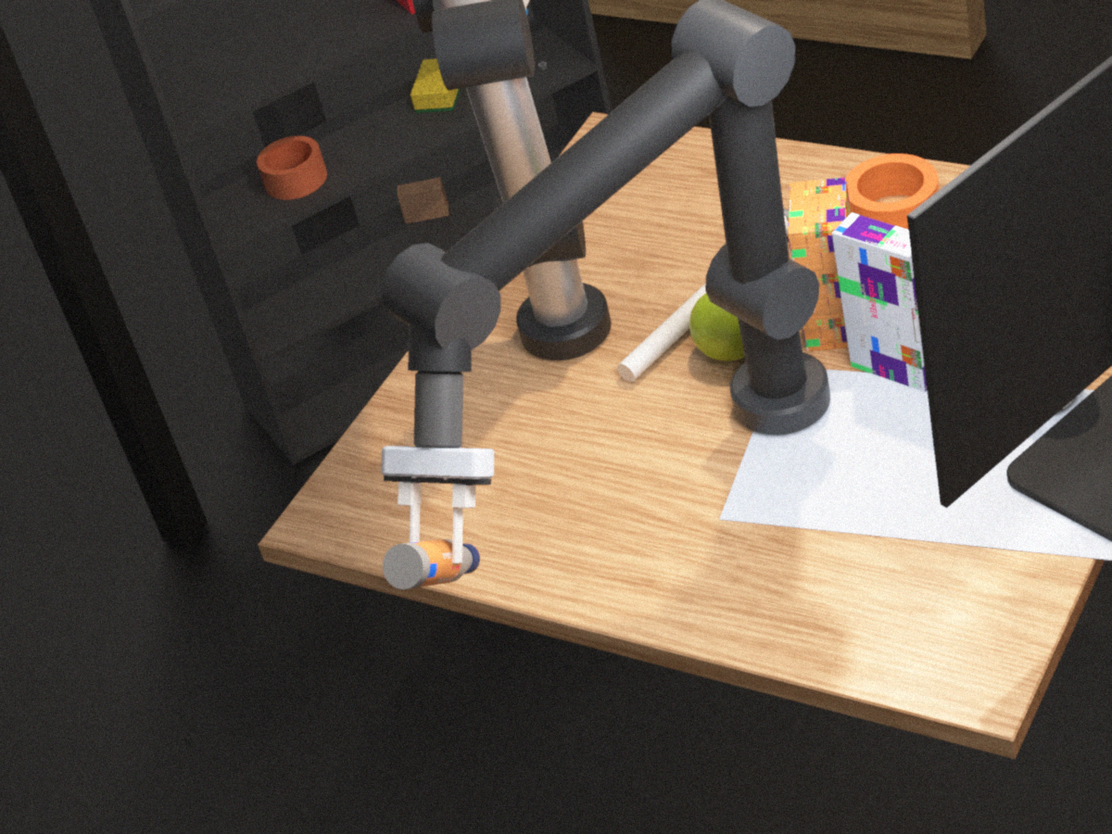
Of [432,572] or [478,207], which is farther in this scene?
[478,207]

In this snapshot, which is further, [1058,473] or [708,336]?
[708,336]

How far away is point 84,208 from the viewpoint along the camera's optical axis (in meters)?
4.401

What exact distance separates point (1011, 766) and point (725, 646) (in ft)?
3.099

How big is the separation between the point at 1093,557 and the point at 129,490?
6.503 ft

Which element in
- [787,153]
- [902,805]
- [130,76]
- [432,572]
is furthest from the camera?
[130,76]

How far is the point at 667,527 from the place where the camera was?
2336 millimetres

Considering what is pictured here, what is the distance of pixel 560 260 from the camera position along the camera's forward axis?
2.494 metres

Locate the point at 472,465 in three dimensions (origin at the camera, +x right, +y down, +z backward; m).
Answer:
(-0.079, 0.046, -2.156)

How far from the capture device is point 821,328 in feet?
8.101

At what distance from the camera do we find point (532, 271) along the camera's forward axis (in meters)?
2.507

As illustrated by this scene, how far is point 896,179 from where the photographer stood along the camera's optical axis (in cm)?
265.0

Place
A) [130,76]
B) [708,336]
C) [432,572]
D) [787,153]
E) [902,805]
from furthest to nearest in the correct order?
[130,76] > [902,805] > [787,153] > [708,336] > [432,572]

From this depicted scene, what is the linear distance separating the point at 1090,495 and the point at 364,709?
1.372 metres

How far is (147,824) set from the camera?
322.2cm

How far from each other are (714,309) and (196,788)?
48.24 inches

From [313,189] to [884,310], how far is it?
137.8 cm

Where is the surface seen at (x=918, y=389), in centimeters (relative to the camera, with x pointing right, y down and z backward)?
(38.1, -2.9, -241.1)

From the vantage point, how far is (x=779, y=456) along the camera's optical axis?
237.9 centimetres

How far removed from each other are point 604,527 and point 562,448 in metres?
0.136

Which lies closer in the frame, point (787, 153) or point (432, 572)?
point (432, 572)

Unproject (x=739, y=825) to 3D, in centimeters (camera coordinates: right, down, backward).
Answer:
(24.1, 53.8, -302.2)

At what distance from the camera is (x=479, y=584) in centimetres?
232.8
